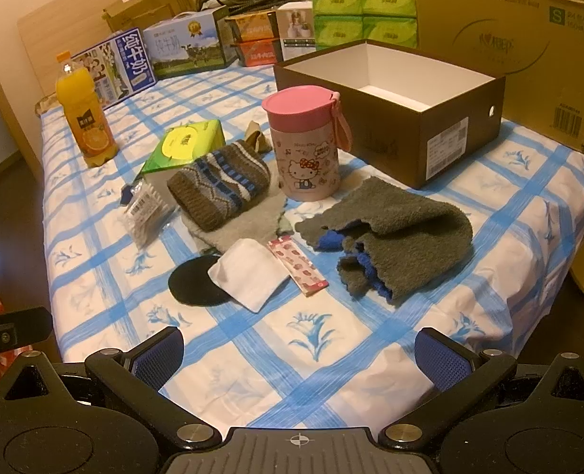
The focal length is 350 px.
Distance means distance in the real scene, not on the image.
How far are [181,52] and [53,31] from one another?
98.8cm

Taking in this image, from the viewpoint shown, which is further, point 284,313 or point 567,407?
point 284,313

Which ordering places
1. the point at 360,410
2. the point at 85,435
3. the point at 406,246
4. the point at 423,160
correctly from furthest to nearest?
the point at 423,160 → the point at 406,246 → the point at 360,410 → the point at 85,435

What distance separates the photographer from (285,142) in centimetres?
44.4

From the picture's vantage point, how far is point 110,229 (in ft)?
1.741

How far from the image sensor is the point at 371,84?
76.5cm

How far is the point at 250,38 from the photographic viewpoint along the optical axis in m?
0.969

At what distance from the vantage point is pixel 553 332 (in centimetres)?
75.1

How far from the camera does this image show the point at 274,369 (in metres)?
0.322

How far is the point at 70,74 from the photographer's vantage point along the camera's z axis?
596 millimetres

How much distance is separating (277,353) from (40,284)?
4.976 ft

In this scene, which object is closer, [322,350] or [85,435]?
[85,435]

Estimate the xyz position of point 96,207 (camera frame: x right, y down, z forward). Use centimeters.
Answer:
(-36.0, -5.6, 58.7)

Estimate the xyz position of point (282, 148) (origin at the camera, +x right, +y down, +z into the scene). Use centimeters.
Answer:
(-1.2, -11.4, 45.2)

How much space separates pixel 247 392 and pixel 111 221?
392 millimetres

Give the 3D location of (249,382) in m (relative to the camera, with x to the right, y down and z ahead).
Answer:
(-0.040, 0.136, 0.314)

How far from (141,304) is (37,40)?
5.875ft

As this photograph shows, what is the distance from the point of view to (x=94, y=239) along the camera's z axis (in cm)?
51.8

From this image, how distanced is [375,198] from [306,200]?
10.6 centimetres

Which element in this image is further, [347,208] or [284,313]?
[347,208]

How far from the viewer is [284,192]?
50.8 cm

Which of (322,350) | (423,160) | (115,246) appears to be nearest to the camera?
(322,350)

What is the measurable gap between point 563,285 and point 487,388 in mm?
1095
